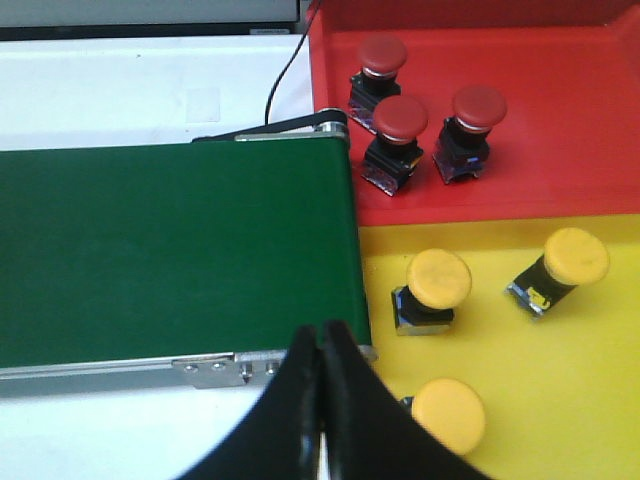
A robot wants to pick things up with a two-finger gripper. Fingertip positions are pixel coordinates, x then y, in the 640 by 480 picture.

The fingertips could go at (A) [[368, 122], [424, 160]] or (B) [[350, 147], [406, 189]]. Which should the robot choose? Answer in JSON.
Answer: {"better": "A", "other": "slips"}

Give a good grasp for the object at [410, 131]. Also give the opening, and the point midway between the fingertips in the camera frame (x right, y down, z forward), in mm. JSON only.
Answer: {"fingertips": [[356, 134], [434, 149]], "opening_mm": 60, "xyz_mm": [54, -66, 367]}

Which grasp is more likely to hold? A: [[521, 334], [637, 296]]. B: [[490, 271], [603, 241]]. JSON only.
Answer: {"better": "B", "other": "slips"}

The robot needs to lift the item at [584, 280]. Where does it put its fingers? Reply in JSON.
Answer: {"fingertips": [[520, 243], [595, 308]]}

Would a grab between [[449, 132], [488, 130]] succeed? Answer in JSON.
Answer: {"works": false, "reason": "too_narrow"}

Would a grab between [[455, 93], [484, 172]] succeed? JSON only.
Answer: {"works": true}

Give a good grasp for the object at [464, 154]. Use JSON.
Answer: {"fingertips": [[429, 118], [507, 144]]}

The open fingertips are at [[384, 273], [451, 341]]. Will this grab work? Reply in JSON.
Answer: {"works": true}

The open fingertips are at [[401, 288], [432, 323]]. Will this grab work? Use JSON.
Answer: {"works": false, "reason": "too_narrow"}

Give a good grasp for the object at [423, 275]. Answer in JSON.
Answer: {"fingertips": [[387, 272], [473, 319]]}

